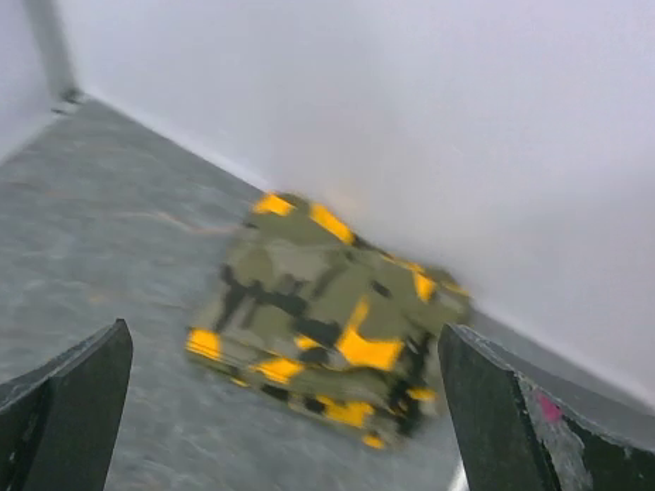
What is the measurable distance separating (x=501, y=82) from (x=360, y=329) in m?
0.294

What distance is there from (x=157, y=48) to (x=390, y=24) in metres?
0.342

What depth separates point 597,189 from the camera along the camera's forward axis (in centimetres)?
54.4

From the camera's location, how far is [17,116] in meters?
0.829

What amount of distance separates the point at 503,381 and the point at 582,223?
1.715 ft

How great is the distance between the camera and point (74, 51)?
0.819 meters

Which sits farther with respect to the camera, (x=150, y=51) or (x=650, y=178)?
(x=150, y=51)

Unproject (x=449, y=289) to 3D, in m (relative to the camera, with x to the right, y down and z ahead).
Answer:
(0.143, 0.053, 0.661)

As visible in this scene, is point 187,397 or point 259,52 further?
point 259,52

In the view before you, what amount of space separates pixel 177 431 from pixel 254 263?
0.210 m

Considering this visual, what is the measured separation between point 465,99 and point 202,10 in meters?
0.324

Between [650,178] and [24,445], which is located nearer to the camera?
[24,445]

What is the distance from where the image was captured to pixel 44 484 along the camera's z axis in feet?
0.304

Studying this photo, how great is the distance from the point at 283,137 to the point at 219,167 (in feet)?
0.444

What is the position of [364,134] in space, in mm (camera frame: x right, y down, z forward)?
(42, -127, 642)

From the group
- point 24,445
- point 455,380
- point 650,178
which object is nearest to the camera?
point 24,445

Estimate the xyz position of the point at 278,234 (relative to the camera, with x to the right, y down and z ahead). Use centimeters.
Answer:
(-6.2, -1.3, 69.7)

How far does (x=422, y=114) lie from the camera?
0.588 m

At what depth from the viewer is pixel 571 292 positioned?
2.109 ft

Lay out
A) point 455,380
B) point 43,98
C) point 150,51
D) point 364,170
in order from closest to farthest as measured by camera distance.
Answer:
point 455,380
point 364,170
point 150,51
point 43,98

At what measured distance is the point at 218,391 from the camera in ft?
1.970

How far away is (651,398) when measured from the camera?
2.226 ft

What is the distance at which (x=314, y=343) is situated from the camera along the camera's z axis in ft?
1.990
